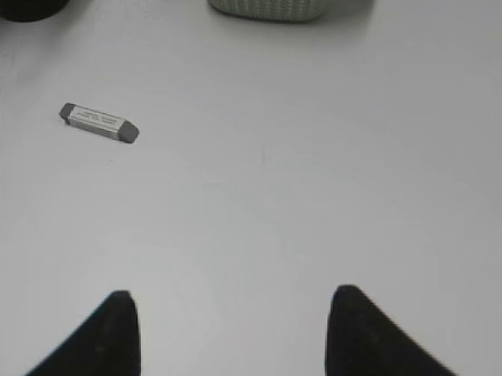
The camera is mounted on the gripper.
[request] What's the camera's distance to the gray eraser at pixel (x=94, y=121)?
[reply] about 0.449 meters
